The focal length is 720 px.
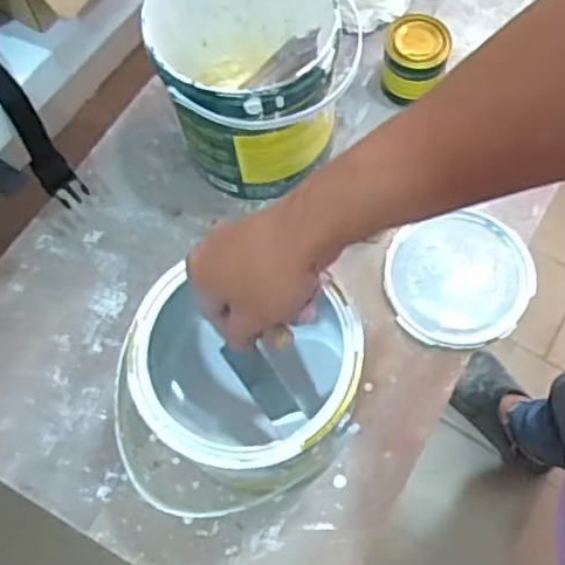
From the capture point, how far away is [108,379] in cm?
72.9

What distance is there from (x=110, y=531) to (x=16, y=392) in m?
0.164

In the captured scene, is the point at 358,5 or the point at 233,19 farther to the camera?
the point at 358,5

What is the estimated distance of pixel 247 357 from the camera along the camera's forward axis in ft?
1.789

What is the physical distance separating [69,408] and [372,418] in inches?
11.44

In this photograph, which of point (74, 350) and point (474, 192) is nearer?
point (474, 192)

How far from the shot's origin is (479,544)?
4.043ft

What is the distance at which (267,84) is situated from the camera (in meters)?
0.594

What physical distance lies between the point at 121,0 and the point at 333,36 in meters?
0.216

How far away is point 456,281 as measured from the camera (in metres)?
0.739

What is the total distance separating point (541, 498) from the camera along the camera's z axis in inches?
48.63

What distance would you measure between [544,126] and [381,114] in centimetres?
50.4

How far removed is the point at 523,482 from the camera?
4.129 ft

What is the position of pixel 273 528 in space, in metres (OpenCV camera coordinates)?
(-0.006, 0.222, 0.662)

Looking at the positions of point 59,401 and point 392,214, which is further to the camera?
point 59,401

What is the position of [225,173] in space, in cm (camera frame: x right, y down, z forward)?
(-5.7, -11.2, 74.0)

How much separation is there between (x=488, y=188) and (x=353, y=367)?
0.173 m

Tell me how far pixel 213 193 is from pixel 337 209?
0.409 meters

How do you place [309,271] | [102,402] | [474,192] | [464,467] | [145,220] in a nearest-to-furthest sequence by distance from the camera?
1. [474,192]
2. [309,271]
3. [102,402]
4. [145,220]
5. [464,467]

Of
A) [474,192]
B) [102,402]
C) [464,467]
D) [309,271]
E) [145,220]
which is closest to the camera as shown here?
[474,192]

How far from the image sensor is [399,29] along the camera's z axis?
0.736 metres

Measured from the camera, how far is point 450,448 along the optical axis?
1288 mm

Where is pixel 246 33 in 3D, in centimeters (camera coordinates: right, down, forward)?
(-3.8, -27.0, 77.6)
